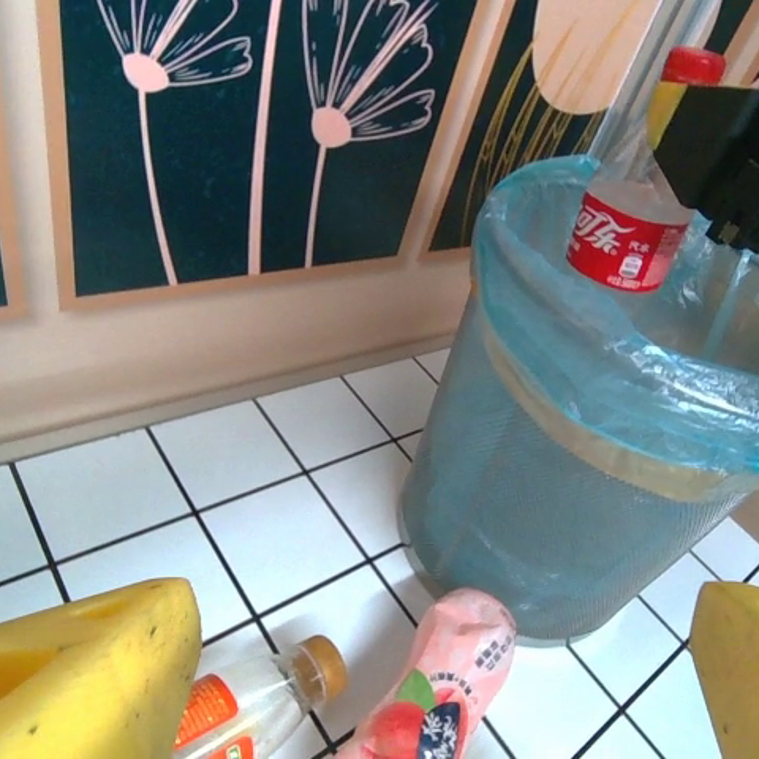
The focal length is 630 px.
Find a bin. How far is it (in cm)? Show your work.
Pixel: (566, 506)
Endpoints: (475, 223), (705, 533)
Apparent size = sqrt((705 - 475)^2 + (533 - 223)^2) = 386 px
True size: about 24.0 cm
Depth = focal length * true size / apparent size = 630 * 24.0 / 386 = 39.2 cm
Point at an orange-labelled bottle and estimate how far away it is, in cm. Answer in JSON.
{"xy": [258, 712], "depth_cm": 34.7}
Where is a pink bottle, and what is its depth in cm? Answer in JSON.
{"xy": [432, 704], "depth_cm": 36.8}
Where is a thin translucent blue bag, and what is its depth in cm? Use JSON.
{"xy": [693, 380], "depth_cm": 29.4}
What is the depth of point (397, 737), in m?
0.35
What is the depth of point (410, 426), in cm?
63.5
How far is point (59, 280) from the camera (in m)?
0.44
